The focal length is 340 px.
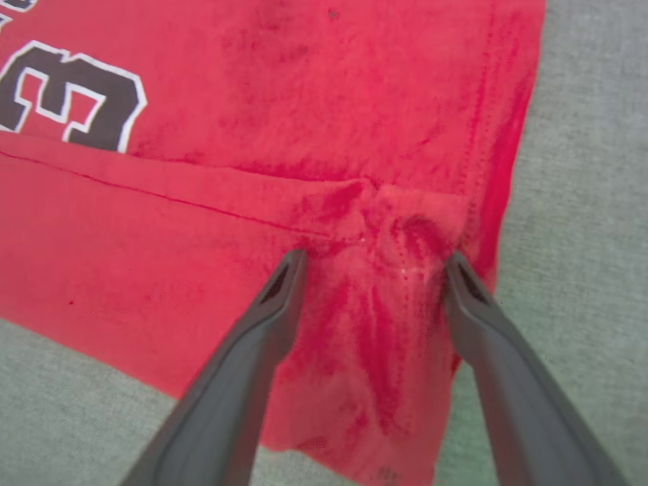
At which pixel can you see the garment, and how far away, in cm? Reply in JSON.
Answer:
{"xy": [341, 99], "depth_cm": 11.9}

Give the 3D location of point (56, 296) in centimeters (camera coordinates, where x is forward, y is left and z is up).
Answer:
(13.8, 10.2, -2.0)

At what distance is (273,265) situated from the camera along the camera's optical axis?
11.7cm

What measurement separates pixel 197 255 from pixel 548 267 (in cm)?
11.9

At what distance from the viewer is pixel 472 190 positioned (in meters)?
0.10

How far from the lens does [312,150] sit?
11.8 centimetres

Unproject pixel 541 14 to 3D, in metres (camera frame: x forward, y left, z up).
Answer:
(0.105, -0.076, 0.080)

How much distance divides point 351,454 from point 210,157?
11.3cm

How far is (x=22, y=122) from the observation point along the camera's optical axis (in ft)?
0.49

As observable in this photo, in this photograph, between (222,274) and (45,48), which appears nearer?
(222,274)

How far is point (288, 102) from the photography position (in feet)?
0.40

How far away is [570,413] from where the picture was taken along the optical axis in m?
0.06

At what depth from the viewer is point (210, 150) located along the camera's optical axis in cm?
12.8

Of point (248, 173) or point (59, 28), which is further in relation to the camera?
point (59, 28)

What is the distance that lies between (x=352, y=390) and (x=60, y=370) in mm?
115

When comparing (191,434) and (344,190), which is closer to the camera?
(191,434)

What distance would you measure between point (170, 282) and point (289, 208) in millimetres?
52

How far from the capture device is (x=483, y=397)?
0.07 metres
